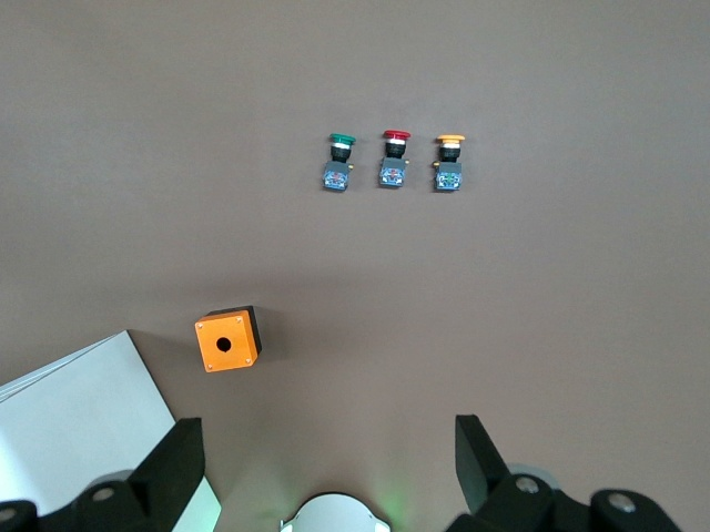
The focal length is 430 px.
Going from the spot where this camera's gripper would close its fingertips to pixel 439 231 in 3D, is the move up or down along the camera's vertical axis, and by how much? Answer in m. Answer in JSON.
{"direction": "up", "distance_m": 0.116}

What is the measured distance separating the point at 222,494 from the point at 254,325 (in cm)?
31.9

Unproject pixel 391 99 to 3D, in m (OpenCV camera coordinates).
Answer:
(0.049, -0.247, 0.626)

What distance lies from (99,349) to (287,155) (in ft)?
1.272

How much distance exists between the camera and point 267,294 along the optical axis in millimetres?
679

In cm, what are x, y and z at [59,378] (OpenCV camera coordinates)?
(-36.0, 13.4, 51.3)

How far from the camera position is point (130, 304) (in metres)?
0.685

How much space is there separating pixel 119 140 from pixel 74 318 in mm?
296

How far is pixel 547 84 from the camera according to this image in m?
0.618

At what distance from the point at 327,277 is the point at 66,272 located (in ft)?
1.372

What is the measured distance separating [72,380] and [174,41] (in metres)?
0.487

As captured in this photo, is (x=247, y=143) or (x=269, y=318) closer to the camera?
(x=247, y=143)

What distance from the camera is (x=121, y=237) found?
0.668 metres

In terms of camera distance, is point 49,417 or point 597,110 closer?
point 49,417

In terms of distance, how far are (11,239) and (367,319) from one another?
0.576 metres

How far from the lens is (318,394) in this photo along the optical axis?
706 millimetres

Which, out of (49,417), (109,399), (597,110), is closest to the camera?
(49,417)

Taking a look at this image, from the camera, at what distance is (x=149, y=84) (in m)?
0.629

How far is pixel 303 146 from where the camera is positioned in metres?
0.640

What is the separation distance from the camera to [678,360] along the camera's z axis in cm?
68.5

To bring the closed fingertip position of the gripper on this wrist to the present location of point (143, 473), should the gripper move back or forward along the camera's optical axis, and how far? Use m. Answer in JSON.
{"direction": "back", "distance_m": 0.049}

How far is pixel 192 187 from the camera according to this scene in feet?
2.144

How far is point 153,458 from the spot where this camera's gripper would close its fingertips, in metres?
0.064

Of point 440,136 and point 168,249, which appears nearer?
point 440,136

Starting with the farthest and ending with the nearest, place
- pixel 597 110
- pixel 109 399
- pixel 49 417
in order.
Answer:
pixel 597 110, pixel 109 399, pixel 49 417

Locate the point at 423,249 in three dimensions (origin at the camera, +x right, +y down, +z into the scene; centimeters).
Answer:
(10.1, -2.7, 66.3)

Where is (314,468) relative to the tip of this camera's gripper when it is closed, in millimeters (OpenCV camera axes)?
(-63, 283, 566)
